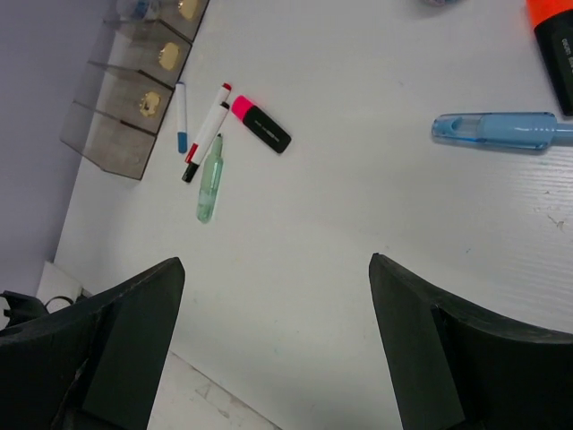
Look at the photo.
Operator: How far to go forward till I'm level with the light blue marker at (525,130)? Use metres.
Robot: 0.126 m.
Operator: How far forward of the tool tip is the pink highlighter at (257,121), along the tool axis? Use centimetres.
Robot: 27.4 cm.
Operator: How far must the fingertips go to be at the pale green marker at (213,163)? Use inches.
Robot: 13.1 in.
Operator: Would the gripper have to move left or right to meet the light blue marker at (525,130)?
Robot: Right.
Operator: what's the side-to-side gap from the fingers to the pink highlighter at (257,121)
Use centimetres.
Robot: Left by 3.0 cm.
